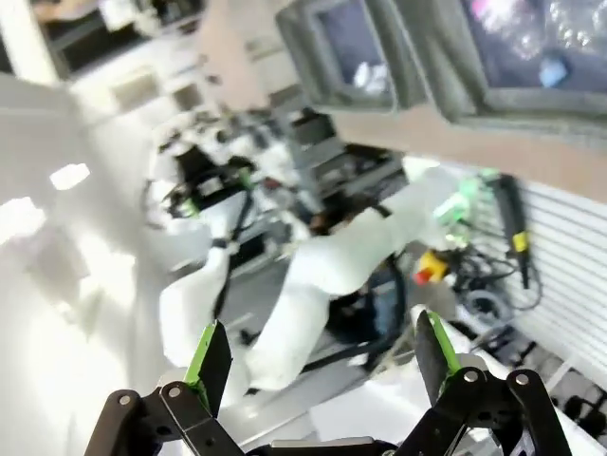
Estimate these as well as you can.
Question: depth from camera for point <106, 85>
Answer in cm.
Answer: 433.8 centimeters

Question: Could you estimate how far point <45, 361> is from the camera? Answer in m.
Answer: 1.563 meters

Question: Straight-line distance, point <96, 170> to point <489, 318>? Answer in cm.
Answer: 505.1 centimeters

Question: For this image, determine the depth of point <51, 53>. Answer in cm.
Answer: 378.3 centimeters

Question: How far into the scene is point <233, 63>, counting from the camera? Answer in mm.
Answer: 1666 millimeters

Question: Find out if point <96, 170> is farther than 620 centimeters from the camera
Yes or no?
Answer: no

